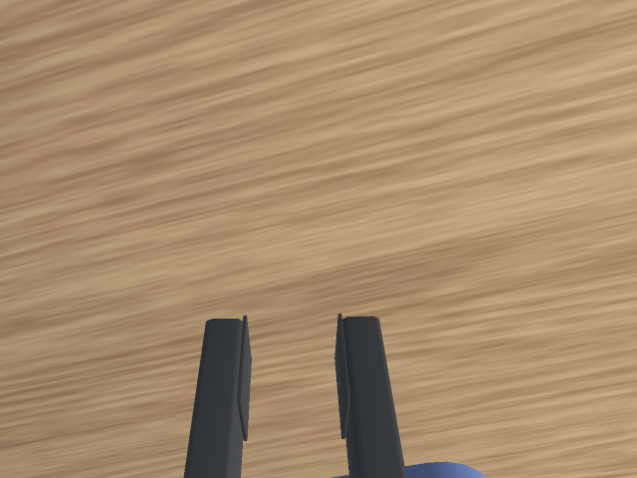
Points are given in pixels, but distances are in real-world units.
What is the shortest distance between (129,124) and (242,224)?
1.50 inches

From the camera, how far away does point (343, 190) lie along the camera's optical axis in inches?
5.25

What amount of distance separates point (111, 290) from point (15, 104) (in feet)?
0.184

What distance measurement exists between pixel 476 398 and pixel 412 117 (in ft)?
0.322

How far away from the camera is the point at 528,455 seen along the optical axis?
0.601 ft

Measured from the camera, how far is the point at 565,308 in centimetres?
15.3

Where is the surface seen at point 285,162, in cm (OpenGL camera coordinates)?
(-0.9, 1.9, -12.9)

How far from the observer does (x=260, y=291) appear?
0.148 m

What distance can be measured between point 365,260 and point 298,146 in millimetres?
38

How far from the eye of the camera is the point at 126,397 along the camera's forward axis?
167mm

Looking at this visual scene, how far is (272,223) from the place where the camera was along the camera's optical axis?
0.450 ft

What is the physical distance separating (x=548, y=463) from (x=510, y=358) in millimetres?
54

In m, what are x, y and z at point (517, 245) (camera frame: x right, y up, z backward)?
(0.055, -0.002, -0.142)

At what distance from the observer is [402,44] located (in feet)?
0.382

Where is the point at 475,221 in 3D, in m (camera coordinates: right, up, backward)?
(0.042, 0.005, -0.139)

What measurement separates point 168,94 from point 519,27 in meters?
0.082

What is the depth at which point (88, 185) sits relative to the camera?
13.1cm

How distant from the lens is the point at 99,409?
0.554 ft
